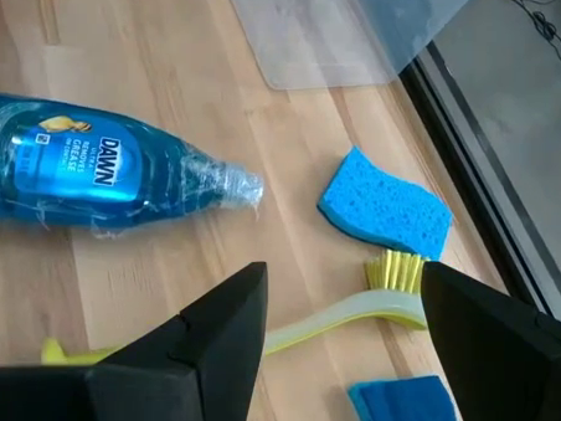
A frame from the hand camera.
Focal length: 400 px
Prompt: What distance is the soap bottle at x=71, y=164 from the camera at, in mm? No need to be exact.
Response: 225 mm.

Prompt: please estimate depth for the blue sponge at x=386, y=214
Report lengths in mm. No need to be exact.
Response: About 312 mm from the camera.

Prompt: Is the yellow-green dish brush at x=324, y=319 more distant from the camera than 400 mm? Return a boolean.
Response: false

Prompt: How far would I have to move to get from the point at x=11, y=42 to the soap bottle at x=71, y=164 in a straight line, in mm? No need to be exact.
Response: approx 135 mm

Prompt: What's the z-distance of the point at x=438, y=148 from the camera, in mm? No need to be exact.
Response: Roughly 387 mm from the viewpoint.

